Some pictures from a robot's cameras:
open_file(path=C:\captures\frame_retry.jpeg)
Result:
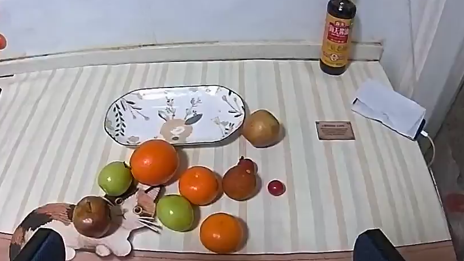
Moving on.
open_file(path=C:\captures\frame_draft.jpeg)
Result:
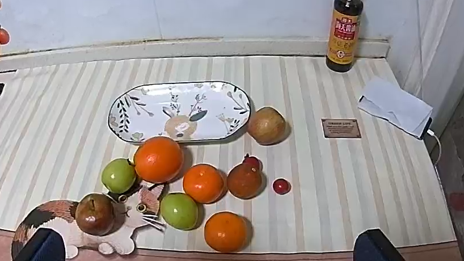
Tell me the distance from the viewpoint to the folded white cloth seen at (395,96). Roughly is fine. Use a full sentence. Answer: In camera coordinates, the folded white cloth seen at (395,96) has a depth of 66 centimeters.
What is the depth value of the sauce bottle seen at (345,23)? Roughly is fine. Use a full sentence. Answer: The sauce bottle seen at (345,23) has a depth from the camera of 67 centimeters.
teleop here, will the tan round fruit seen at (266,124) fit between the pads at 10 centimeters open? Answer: Yes.
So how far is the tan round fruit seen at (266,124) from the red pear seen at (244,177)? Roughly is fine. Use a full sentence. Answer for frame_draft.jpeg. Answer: Measured in 3D, the distance from the tan round fruit seen at (266,124) to the red pear seen at (244,177) is 12 centimeters.
